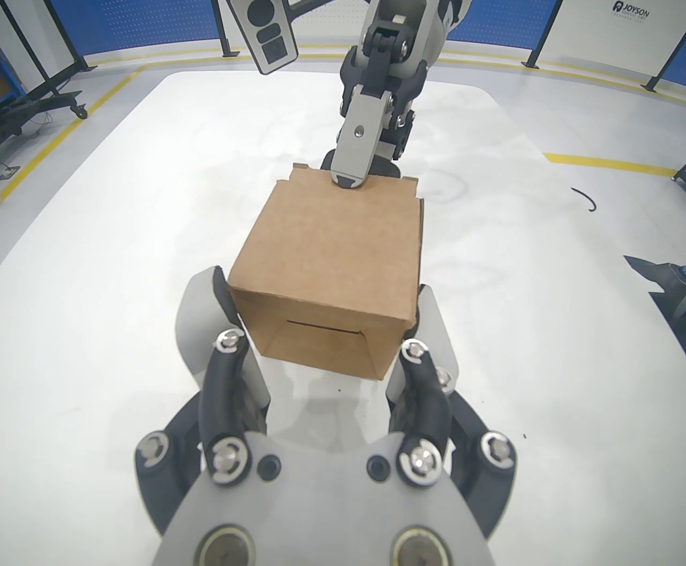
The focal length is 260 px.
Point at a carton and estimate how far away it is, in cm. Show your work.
Location: (331, 258)
Edges: (235, 260), (418, 282)
Apparent size = sqrt((418 - 235)**2 + (282 - 260)**2) = 184 px
True size ~ 8.1 cm
Distance = focal length * true size / apparent size = 260 * 8.1 / 184 = 11.4 cm
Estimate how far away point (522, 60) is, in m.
2.366
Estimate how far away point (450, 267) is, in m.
0.218
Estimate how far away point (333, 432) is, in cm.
14.6
